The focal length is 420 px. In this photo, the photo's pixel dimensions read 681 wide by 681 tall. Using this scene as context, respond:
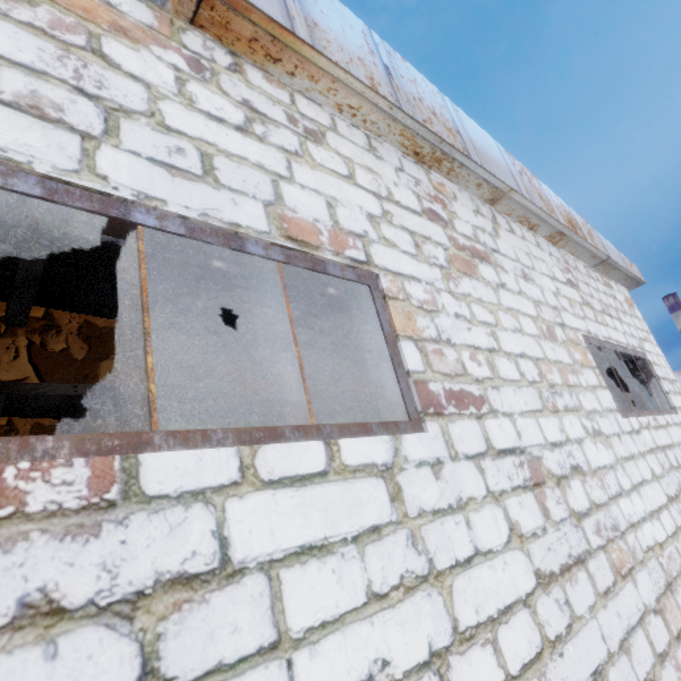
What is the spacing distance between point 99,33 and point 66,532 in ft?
7.39

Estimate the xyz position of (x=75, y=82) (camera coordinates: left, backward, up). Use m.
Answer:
(1.14, -1.85, 1.10)

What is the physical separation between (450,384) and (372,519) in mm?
1164

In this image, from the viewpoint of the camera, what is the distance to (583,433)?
12.3ft

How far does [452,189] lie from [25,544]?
4.37 m

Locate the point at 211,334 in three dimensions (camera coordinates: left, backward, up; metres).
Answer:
(2.20, -7.21, 0.09)

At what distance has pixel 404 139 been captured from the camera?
12.5 ft

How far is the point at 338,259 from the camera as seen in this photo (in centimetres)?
251

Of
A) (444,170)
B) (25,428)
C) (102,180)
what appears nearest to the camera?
(102,180)

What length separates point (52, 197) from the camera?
1.56 meters

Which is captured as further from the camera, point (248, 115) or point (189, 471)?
point (248, 115)

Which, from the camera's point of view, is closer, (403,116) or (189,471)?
(189,471)

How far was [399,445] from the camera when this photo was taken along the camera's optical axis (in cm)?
212

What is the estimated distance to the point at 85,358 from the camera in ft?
18.9

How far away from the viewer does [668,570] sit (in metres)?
3.60

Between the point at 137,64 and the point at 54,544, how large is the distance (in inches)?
87.1

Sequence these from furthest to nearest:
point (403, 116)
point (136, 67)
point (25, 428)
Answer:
1. point (25, 428)
2. point (403, 116)
3. point (136, 67)

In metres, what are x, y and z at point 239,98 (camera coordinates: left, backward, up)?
(0.61, -2.61, 1.46)

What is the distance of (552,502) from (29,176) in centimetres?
334

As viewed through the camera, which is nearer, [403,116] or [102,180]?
[102,180]

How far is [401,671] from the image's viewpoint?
1552 millimetres

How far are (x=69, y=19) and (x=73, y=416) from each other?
8845 mm

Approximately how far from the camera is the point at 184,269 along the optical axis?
16.5 feet
